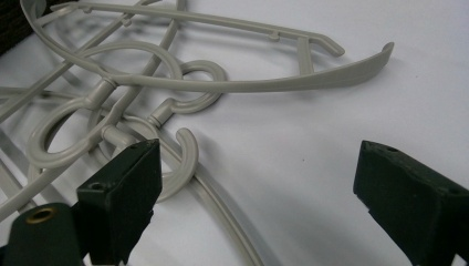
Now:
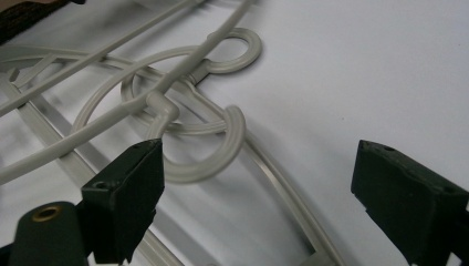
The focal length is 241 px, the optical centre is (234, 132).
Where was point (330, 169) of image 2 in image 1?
[289, 215]
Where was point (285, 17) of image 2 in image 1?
[250, 45]
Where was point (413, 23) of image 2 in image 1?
[373, 51]
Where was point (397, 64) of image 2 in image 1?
[357, 97]
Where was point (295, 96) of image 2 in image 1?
[258, 136]
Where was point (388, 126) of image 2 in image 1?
[347, 167]
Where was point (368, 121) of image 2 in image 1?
[328, 161]
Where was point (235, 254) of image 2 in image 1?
out of view
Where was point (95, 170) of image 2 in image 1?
hidden
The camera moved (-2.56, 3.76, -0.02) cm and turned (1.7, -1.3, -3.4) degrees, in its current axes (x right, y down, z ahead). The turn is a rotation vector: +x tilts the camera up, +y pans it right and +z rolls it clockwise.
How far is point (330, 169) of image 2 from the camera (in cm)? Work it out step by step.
Match in image 1: (289, 215)
Lens distortion: small
Corrected for the turn = (289, 215) rotated by (-1.7, 1.3, 3.4) degrees = (290, 227)
Shift in y = 227 - 169 = 58 px
Pixels from centre = 227 - 132 = 95 px
Depth = (focal length * move down - pixels from centre * move ahead) / shift = (241 * 3.76 - 95 * (-0.02)) / 58 = (906.16 - (-1.9)) / 58 = 908.06 / 58 = 15.7 cm
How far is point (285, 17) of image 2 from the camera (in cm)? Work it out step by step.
Match in image 1: (250, 45)
Lens distortion: small
Corrected for the turn = (250, 45) rotated by (-1.7, 1.3, 3.4) degrees = (260, 54)
Shift in y = 54 - 17 = 37 px
Pixels from centre = 54 - 132 = -78 px
Depth = (focal length * move down - pixels from centre * move ahead) / shift = (241 * 3.76 - (-78) * (-0.02)) / 37 = (906.16 - 1.56) / 37 = 904.6 / 37 = 24.4 cm
